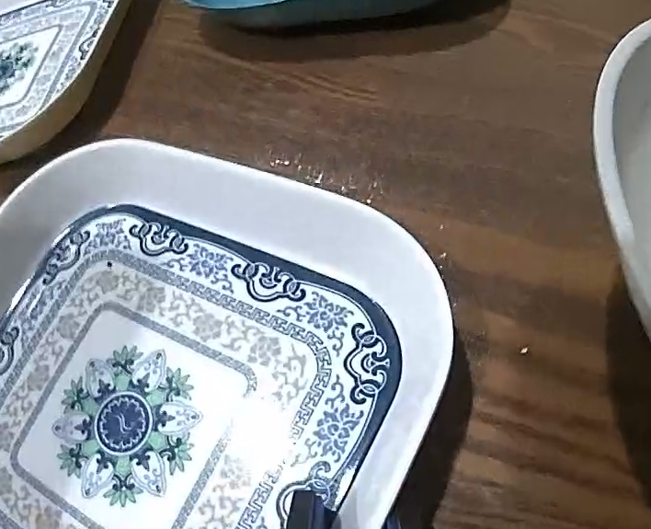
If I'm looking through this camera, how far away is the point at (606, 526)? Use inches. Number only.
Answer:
4.5
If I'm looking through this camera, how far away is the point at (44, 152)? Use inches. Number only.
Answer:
8.0
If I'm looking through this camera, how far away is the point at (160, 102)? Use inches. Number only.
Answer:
8.0
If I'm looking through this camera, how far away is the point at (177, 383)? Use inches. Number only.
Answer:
5.6
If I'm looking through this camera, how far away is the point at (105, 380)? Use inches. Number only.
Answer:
5.7
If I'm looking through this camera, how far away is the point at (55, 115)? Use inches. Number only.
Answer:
7.6
